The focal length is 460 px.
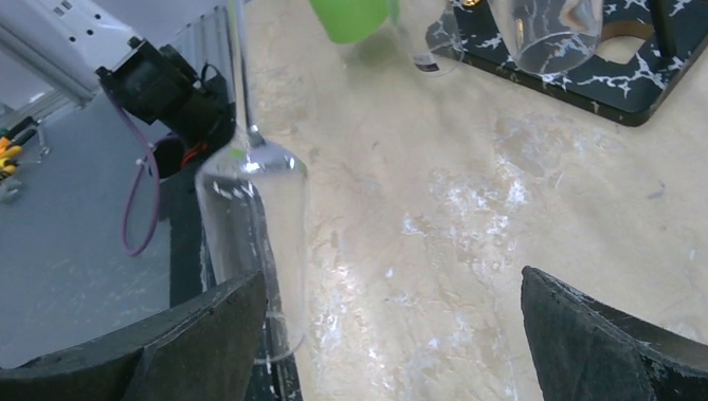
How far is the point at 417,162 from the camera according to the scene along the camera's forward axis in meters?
0.462

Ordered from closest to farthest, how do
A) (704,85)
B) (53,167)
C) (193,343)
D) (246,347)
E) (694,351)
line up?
1. (694,351)
2. (193,343)
3. (246,347)
4. (704,85)
5. (53,167)

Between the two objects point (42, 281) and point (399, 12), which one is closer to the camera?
point (399, 12)

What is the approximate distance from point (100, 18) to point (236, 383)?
51.1 centimetres

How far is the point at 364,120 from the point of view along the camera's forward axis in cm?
52.6

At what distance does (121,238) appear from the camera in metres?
0.620

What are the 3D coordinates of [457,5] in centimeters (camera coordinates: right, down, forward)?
(12.1, -22.6, 52.2)

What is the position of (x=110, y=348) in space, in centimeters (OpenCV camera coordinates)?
(-4.2, 2.6, 8.3)

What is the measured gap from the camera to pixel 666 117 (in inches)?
14.32

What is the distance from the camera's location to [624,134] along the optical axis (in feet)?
1.228

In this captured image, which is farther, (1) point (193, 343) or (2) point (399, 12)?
(2) point (399, 12)

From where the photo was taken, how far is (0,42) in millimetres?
781

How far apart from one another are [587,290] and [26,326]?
0.661m

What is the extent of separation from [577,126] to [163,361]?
1.325 feet

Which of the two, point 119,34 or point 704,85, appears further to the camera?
point 119,34

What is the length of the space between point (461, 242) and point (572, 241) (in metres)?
0.091

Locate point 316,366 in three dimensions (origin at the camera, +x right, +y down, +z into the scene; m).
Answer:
(-0.031, 0.144, 0.403)

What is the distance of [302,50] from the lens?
651mm

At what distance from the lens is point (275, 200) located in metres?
0.241

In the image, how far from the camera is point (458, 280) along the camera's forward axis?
380 mm

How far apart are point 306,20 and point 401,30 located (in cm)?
30.6

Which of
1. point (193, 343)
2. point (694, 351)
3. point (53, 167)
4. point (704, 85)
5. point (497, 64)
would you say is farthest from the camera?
point (53, 167)

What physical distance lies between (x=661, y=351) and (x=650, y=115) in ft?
1.207
